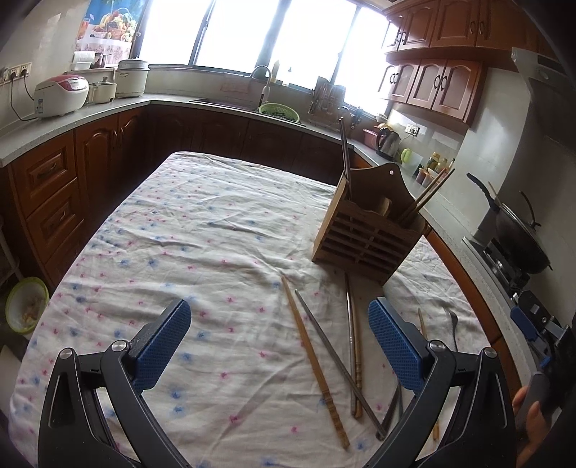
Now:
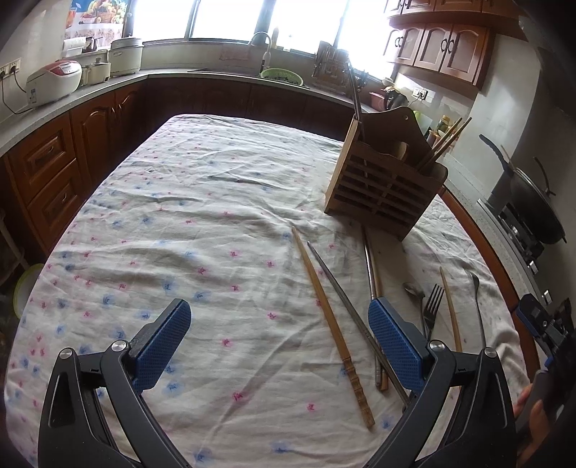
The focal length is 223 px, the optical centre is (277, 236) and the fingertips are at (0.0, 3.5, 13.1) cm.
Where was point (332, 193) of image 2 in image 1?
[319, 244]
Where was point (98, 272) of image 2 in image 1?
[109, 307]
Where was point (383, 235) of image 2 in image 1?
[365, 282]
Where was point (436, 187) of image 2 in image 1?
[415, 238]
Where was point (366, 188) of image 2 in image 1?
[350, 241]
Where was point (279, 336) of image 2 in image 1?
[268, 371]
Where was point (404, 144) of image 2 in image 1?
[387, 201]
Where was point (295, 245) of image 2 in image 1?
[284, 292]
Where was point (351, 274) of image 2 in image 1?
[333, 319]
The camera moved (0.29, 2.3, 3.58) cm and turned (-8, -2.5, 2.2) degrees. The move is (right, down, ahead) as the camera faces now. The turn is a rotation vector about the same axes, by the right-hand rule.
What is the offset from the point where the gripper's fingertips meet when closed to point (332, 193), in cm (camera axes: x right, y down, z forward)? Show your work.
In image 1: (319, 244)
Lens distortion: too large to triangulate
Estimated depth ≈ 29.7 cm
Right of the camera ≈ 7.6 cm
Down from the camera ≈ -6.0 cm
Offset = (right, down, depth) - fingertips = (7.6, -6.0, 29.7) - (0.0, 3.5, 13.1) = (7.6, -9.5, 16.6) cm
Would closing now pinch that exact spot? no
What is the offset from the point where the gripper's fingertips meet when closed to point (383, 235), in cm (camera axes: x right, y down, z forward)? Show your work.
In image 1: (365, 282)
Lens distortion: too large to triangulate
Estimated depth ≈ 31.4 cm
Right of the camera ≈ 16.3 cm
Down from the camera ≈ -0.1 cm
Offset = (right, down, depth) - fingertips = (16.3, -0.1, 31.4) - (0.0, 3.5, 13.1) = (16.3, -3.6, 18.3) cm
Would closing now pinch that exact spot? no
